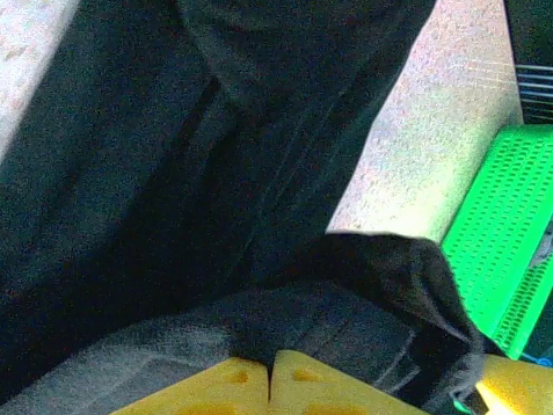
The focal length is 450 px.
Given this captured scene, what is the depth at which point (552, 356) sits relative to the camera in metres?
0.67

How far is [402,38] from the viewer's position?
303 millimetres

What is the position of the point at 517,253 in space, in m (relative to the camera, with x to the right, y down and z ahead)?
(0.250, 0.048, 0.473)

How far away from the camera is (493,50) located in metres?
0.48

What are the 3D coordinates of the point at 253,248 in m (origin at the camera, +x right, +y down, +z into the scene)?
(-0.014, 0.025, 0.272)

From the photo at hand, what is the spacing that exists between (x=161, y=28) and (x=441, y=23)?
28.1 cm

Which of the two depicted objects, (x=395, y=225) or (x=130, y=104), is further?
(x=395, y=225)

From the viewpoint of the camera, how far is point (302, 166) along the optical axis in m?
0.28

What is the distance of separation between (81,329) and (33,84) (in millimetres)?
113

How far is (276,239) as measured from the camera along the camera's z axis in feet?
0.95

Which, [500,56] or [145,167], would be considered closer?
[145,167]

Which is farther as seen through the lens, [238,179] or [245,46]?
[238,179]

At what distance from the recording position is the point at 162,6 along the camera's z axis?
0.624 ft

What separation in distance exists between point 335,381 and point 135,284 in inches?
6.68

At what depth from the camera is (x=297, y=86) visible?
0.795 feet

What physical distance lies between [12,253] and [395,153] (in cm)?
31.2

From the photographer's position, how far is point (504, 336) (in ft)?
2.14

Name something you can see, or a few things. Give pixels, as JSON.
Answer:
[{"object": "green mesh basket", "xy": [507, 224]}]
